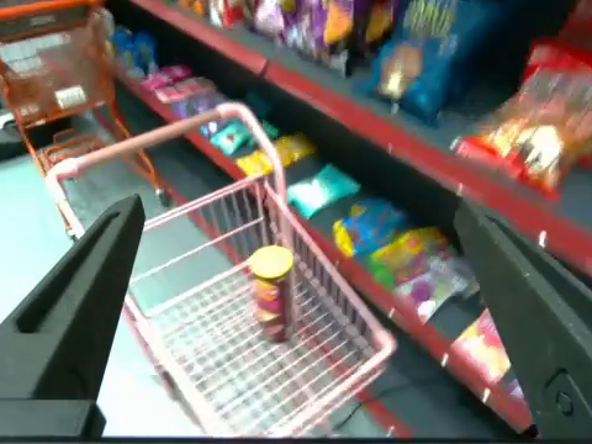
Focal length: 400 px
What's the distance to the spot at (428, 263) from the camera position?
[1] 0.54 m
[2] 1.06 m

[2] 1.06 m

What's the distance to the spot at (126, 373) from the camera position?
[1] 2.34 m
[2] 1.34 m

[2] 1.34 m

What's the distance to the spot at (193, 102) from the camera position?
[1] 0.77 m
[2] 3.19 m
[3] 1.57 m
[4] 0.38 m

[3] 1.57 m

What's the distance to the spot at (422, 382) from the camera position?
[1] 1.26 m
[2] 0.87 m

[1] 1.26 m

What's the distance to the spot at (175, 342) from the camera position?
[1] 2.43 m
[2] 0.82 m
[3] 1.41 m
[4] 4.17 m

[3] 1.41 m

